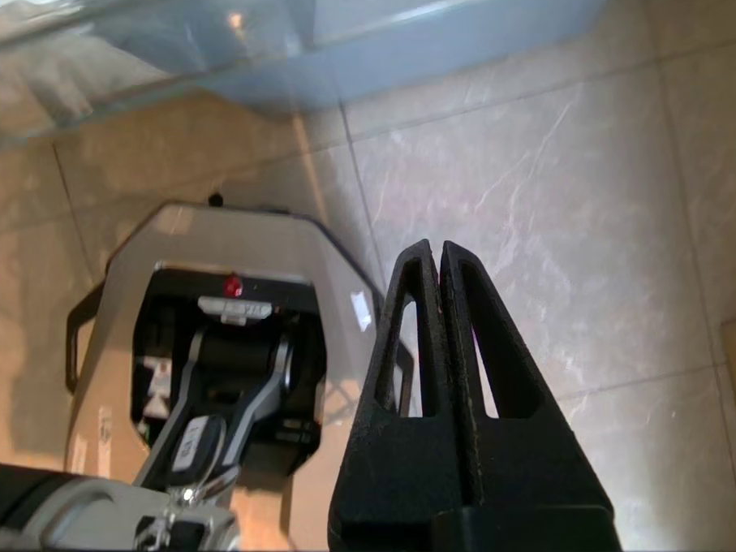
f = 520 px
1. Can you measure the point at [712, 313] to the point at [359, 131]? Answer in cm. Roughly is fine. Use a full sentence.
The 3D distance between the point at [712, 313] and the point at [359, 131] comes to 78 centimeters.
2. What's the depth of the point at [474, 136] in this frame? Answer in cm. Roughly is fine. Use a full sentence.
In this image, the depth of the point at [474, 136] is roughly 100 centimeters.
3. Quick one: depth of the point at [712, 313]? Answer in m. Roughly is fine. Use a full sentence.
The point at [712, 313] lies at roughly 0.98 meters from the camera.
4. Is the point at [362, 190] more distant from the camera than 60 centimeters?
yes
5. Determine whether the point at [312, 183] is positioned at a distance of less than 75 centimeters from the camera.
no
